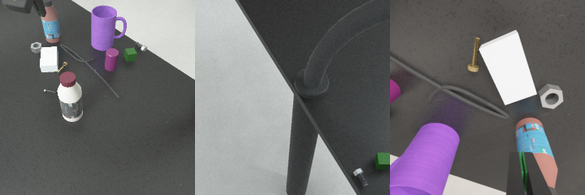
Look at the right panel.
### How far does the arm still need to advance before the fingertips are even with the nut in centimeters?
13.9

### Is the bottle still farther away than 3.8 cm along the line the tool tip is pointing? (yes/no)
Yes

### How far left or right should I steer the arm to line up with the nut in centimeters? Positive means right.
6.1

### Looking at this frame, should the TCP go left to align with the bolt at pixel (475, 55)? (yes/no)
Yes

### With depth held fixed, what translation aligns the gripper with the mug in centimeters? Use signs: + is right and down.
-12.0, 6.0

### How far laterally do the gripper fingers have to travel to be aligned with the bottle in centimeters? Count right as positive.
3.5

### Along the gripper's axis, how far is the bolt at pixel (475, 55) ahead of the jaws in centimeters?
10.6

